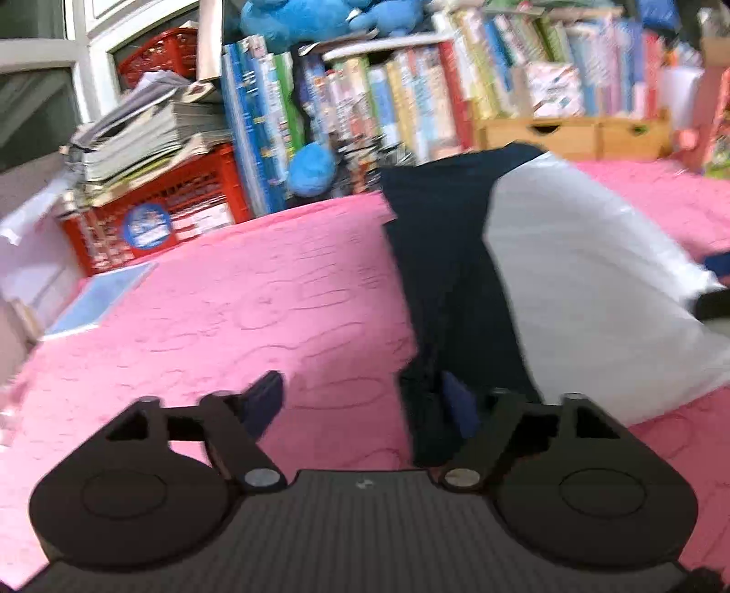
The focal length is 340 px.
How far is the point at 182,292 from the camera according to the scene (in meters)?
0.344

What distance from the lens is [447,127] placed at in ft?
1.595

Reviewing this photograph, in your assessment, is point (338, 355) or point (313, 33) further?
point (313, 33)

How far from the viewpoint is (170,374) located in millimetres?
222

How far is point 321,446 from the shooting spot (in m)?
0.152

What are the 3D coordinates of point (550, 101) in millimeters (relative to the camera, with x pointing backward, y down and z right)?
(-433, -321, 302)

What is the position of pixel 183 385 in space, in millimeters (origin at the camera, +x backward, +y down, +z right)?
(-209, 61, -127)

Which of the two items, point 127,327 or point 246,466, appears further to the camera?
point 127,327

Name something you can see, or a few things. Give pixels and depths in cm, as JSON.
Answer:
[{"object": "red crate", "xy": [155, 214], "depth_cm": 45.9}, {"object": "pink bedspread", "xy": [228, 309], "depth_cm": 28.7}, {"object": "blue booklet", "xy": [96, 297], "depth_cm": 40.7}]

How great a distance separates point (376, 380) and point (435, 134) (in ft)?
1.475

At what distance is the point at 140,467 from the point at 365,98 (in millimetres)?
535

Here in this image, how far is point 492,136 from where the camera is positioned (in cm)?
46.4

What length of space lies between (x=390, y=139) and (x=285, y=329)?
392mm

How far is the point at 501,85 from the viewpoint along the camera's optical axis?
0.481 meters

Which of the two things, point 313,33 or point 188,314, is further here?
point 313,33

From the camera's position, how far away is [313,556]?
0.038 m

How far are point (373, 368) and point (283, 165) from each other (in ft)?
1.251

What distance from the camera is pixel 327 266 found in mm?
317
